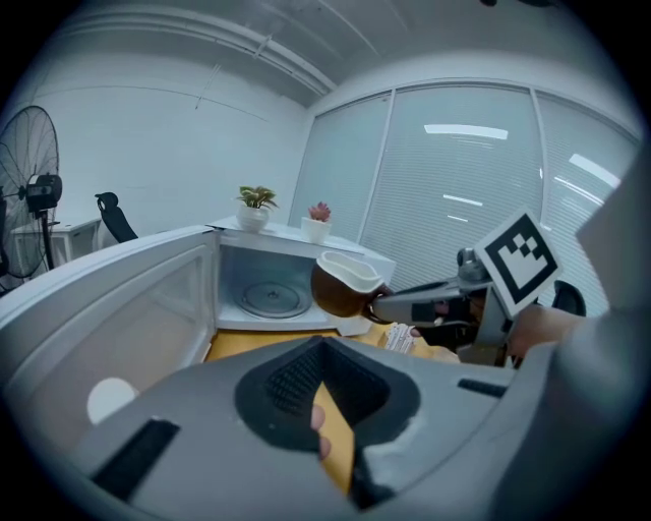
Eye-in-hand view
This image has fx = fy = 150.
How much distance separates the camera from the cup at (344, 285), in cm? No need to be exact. 18 centimetres
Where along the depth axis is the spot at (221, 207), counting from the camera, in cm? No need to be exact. 150 centimetres
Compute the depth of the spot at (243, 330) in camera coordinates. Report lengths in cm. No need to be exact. 35 centimetres
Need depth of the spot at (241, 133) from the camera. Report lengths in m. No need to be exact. 1.35 metres
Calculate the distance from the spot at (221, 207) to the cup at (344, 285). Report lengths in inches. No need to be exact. 74 inches
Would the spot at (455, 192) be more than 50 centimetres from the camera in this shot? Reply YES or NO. YES
